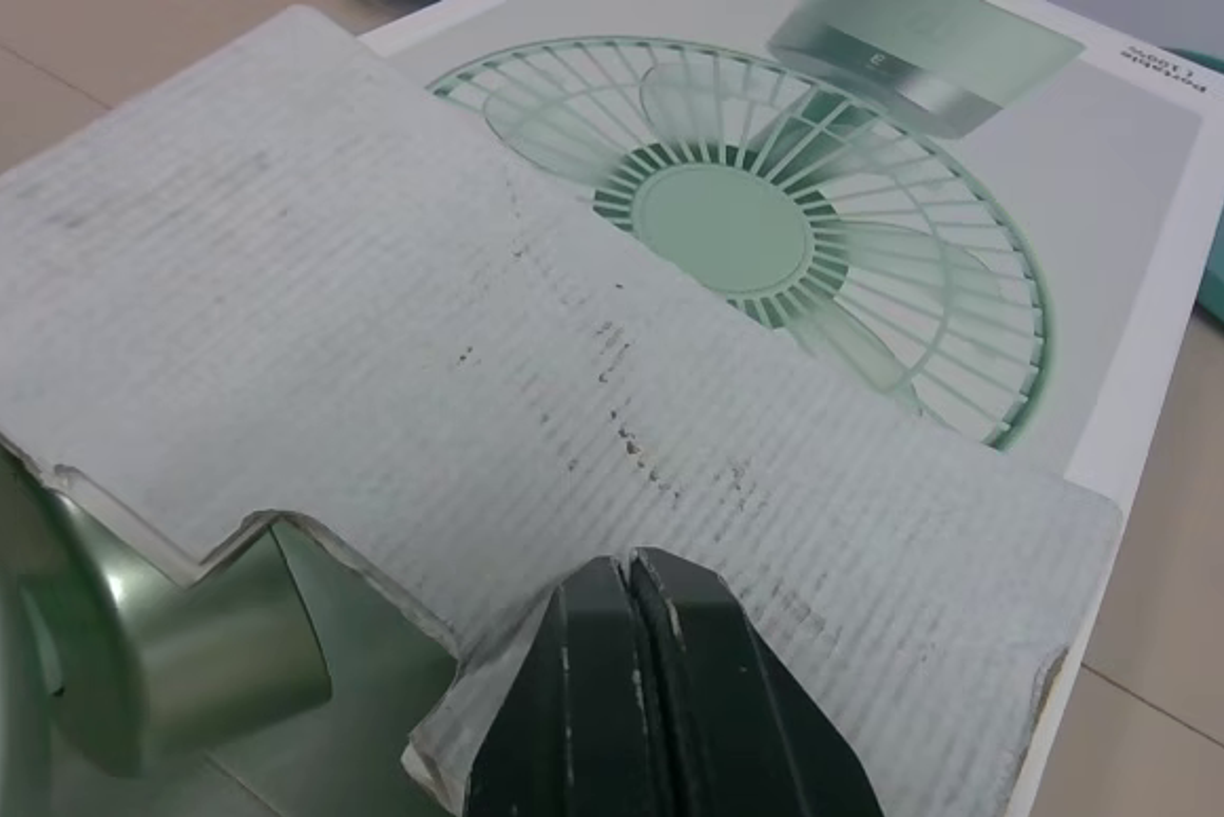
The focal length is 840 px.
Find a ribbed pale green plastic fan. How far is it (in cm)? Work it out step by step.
Position in the image: (832, 222)
Endpoints: (529, 45), (1045, 350)
Size in pixels = √((1045 - 529)² + (350 - 45)²) = 599 px
Actual size ≈ 10.6 cm
Distance from the camera = focal length · actual size / size in pixels = 840 · 10.6 / 599 = 14.9 cm
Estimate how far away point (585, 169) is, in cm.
13.9
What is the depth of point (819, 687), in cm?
9.6
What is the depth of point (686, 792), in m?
0.063
